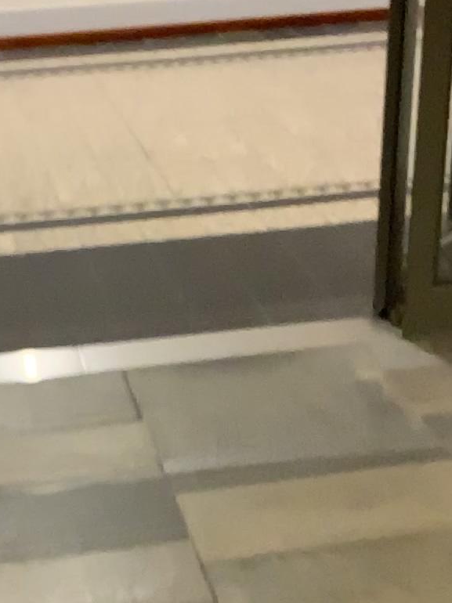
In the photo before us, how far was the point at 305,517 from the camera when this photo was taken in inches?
98.1

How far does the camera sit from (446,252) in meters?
3.52

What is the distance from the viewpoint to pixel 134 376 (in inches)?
121

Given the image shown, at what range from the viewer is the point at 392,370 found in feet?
10.1

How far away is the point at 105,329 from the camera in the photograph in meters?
3.32

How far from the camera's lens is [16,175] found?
4517 mm

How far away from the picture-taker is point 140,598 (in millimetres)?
2236

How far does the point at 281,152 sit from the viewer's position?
475 cm

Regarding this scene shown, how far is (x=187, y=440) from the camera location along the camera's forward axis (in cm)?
278
